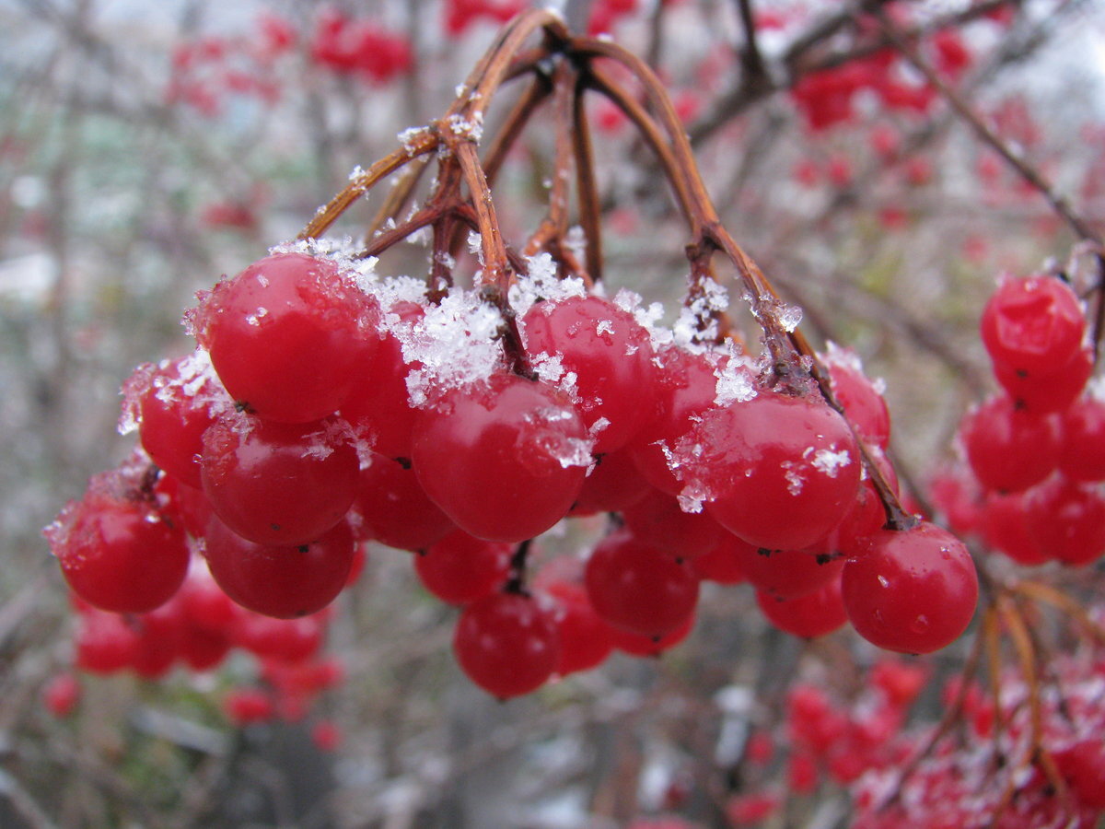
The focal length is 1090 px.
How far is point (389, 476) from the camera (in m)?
0.068
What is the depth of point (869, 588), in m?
0.067
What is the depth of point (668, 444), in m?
0.064
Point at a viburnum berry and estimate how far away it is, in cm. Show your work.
Position in the image: (773, 468)
Edge pixels: (678, 452), (858, 483)
Size in pixels = √((858 − 678)² + (483 − 452)²) = 183 px
Actual size ≈ 1.0 cm
Depth = focal length × actual size / size in pixels = 1090 × 1.0 / 183 = 6.0 cm
